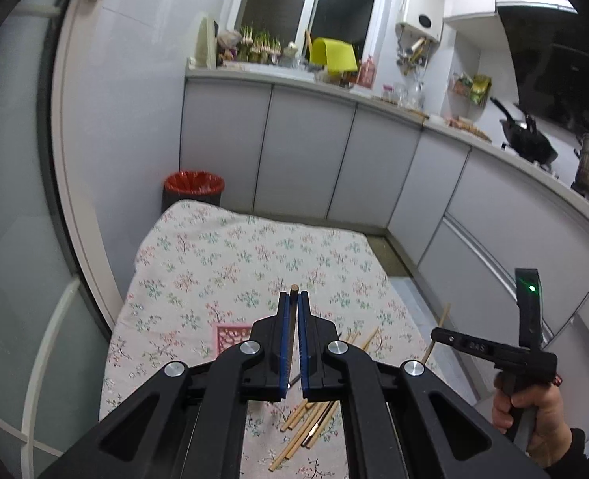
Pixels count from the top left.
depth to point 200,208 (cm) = 63.7
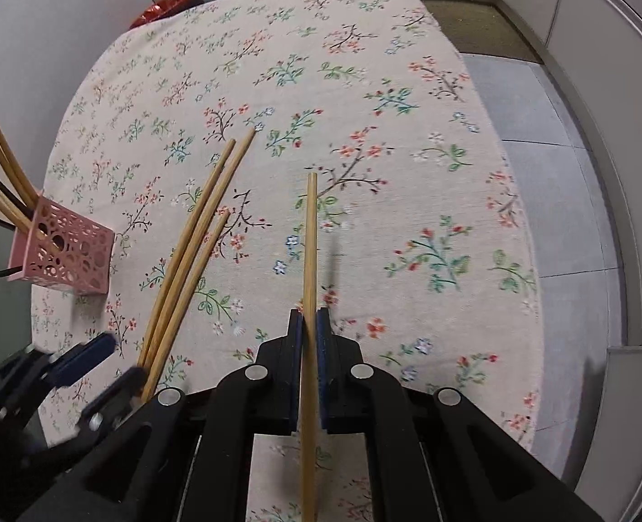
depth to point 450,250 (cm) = 15.1
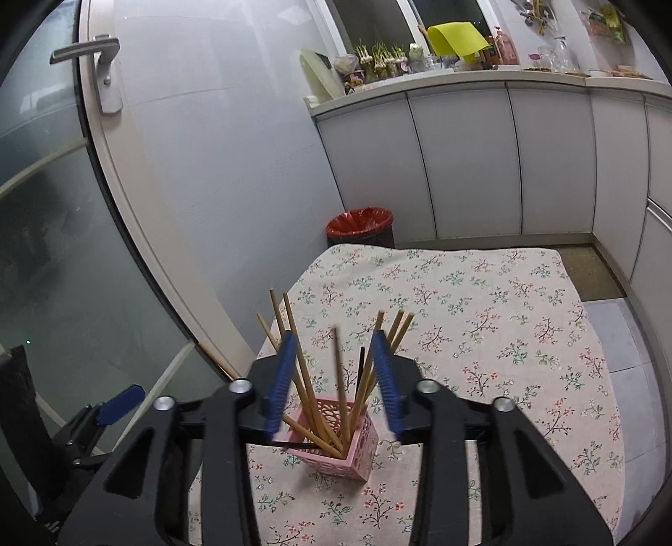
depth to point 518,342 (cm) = 31.5
